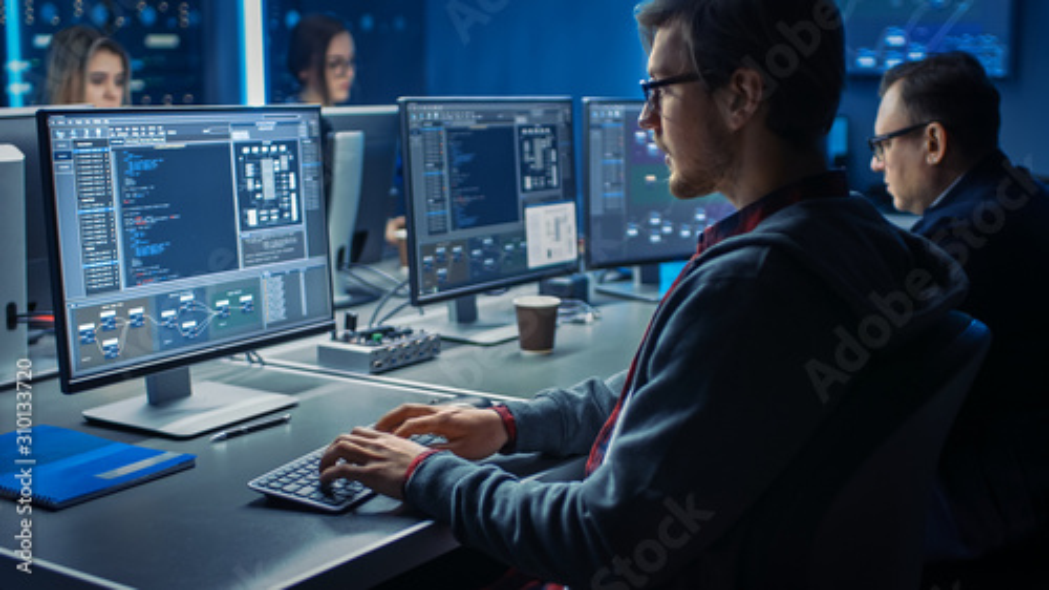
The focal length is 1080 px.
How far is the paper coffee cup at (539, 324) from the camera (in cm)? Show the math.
Endpoints: (536, 295), (536, 353)
True size ≈ 12.1 cm
Size in pixels = 353 − 295 = 58 px
Depth = focal length × true size ÷ size in pixels = 1080 × 12.1 ÷ 58 = 225.3 cm
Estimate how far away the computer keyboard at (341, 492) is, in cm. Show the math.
Endpoints: (247, 485), (443, 441)
True size ≈ 26.3 cm
Size in pixels = √((443 − 247)² + (485 − 441)²) = 201 px
Depth = focal length × true size ÷ size in pixels = 1080 × 26.3 ÷ 201 = 141.3 cm
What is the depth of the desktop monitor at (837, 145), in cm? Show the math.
Endpoints: (837, 116), (838, 167)
True size ≈ 20.7 cm
Size in pixels = √((838 − 837)² + (167 − 116)²) = 51 px
Depth = focal length × true size ÷ size in pixels = 1080 × 20.7 ÷ 51 = 438.4 cm
